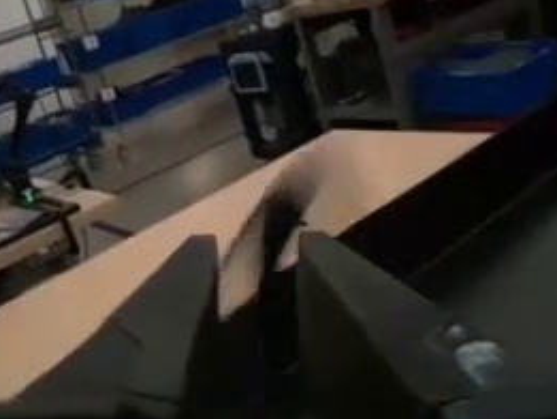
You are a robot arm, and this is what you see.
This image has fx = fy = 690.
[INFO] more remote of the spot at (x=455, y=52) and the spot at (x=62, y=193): The spot at (x=455, y=52).
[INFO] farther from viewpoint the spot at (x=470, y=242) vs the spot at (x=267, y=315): The spot at (x=470, y=242).
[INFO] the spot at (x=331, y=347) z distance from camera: 0.09 metres.
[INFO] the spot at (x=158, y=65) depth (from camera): 5.47 metres.
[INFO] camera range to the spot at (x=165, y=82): 5.48 metres.
